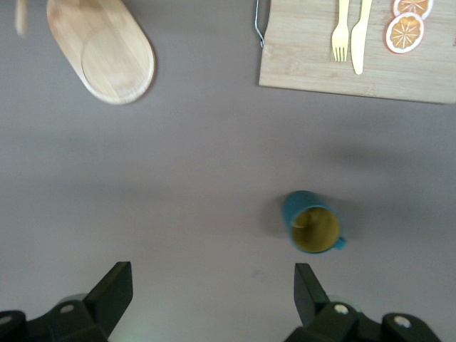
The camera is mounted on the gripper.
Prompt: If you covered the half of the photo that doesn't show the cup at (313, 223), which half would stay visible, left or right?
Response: right

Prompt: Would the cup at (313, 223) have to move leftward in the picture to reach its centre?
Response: yes

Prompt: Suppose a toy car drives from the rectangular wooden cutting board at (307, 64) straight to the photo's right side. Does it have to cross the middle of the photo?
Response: no

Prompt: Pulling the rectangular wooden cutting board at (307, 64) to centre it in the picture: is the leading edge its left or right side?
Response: left

